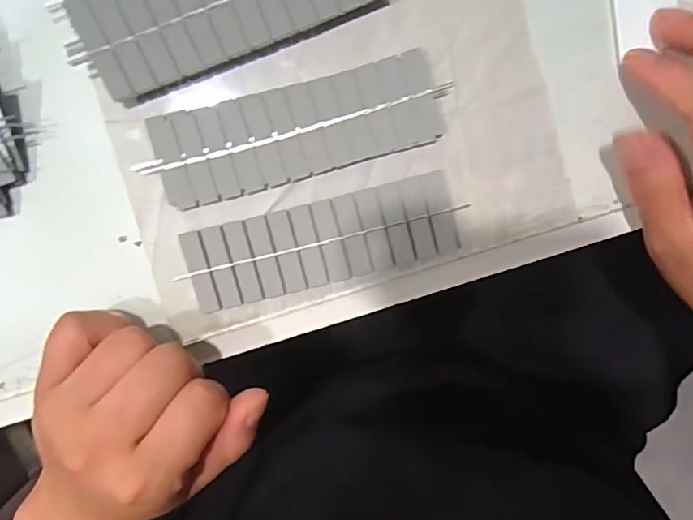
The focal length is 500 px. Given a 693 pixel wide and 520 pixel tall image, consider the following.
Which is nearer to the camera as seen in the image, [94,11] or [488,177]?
[94,11]

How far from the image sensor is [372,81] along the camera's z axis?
0.229 m

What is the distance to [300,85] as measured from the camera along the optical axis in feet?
0.745

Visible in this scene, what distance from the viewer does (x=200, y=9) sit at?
21.0cm

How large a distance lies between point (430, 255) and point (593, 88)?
0.109 metres

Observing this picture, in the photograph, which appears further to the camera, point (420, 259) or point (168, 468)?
point (420, 259)

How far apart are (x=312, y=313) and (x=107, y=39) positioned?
0.485ft

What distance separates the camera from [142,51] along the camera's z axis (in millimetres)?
211

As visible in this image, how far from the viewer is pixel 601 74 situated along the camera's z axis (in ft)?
0.789

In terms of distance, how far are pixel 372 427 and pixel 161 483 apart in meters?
0.137

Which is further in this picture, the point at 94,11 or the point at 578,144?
the point at 578,144

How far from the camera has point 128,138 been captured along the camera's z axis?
0.742 feet

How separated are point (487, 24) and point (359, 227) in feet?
0.356

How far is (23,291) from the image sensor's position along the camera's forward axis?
0.232 meters

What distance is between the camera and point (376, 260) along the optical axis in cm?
24.1

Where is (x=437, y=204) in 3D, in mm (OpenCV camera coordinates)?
(43, -26, 239)

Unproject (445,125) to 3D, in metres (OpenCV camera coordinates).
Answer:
(0.046, -0.063, 0.237)

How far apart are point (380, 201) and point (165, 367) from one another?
0.121 m

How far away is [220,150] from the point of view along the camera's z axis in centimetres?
22.9

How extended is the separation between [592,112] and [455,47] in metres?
0.073

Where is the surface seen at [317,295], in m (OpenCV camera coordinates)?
(-0.014, 0.018, 0.244)
